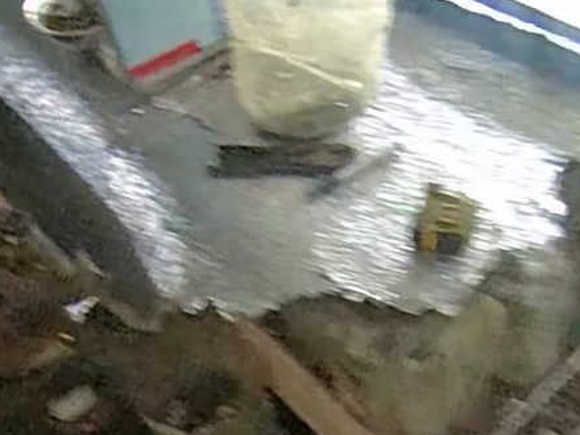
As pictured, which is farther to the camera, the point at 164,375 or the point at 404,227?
the point at 164,375

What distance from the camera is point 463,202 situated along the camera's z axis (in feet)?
2.679

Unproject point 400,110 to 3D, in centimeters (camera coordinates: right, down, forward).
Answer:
(14.0, -13.7, 95.3)

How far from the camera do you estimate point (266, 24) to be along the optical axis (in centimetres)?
79.2

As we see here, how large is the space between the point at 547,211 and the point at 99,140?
0.575 m

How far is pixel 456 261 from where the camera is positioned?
802mm

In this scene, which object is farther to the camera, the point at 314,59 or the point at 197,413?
the point at 197,413

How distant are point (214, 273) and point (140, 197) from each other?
17.1cm

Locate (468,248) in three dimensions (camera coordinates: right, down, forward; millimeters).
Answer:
(193, 33, 805)

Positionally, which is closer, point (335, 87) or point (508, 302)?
point (335, 87)

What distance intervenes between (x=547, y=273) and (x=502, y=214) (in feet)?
1.529

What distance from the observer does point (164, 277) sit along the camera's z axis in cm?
87.7

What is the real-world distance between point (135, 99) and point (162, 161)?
0.120 m

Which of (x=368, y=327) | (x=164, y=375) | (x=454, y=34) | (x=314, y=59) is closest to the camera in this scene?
(x=368, y=327)

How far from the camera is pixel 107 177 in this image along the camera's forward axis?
38.62 inches

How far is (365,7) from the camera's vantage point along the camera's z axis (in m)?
0.837

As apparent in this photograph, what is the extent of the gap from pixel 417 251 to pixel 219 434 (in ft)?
1.724

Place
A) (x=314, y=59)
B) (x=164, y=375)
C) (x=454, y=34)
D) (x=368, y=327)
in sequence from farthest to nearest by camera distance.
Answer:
(x=164, y=375), (x=454, y=34), (x=314, y=59), (x=368, y=327)

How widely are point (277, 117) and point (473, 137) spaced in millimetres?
241

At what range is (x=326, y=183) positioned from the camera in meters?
0.888

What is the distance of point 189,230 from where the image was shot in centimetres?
88.4

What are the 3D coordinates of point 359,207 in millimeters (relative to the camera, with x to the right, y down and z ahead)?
(80, -11, 866)

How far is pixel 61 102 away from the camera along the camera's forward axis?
3.520 ft
